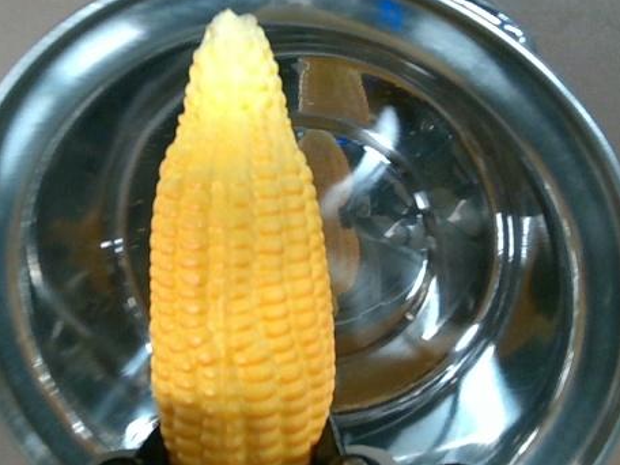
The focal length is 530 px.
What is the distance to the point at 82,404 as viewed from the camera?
0.701 ft

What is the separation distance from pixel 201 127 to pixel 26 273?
11.0cm

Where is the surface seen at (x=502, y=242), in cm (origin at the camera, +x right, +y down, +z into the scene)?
(7.5, 0.4, 20.8)

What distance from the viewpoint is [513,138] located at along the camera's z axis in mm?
169

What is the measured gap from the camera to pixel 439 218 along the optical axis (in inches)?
9.12

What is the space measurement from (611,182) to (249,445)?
131mm

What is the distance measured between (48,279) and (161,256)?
0.097 meters

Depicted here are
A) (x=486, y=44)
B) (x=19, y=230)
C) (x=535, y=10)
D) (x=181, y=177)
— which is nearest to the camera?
(x=181, y=177)

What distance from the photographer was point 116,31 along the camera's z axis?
165mm

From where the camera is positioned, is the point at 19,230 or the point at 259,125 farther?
the point at 19,230

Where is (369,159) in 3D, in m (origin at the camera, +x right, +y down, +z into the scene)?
(0.025, -0.031, 0.227)

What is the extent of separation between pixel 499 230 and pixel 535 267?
0.78 inches

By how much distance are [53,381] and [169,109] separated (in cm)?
11.8

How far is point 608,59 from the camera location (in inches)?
10.29

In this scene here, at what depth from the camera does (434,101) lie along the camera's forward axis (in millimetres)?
184

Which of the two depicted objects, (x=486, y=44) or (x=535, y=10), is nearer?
(x=486, y=44)

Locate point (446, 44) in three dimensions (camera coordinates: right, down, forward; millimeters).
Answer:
(41, -57, 161)

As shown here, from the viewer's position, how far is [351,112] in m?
0.206

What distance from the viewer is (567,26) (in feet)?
0.850

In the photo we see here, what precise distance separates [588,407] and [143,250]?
168 millimetres

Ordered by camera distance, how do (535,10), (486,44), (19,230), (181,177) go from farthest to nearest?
(535,10) → (19,230) → (486,44) → (181,177)

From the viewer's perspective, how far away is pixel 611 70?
0.862ft

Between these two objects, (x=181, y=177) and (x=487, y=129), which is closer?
(x=181, y=177)
